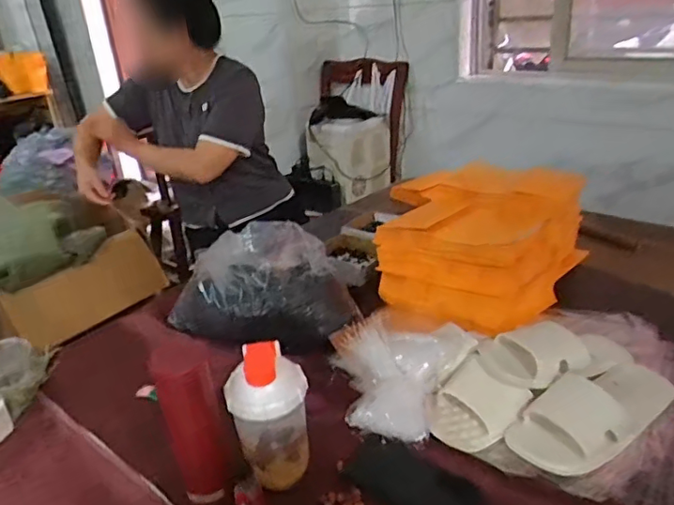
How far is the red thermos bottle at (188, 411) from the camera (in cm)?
66.3
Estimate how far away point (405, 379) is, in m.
0.821
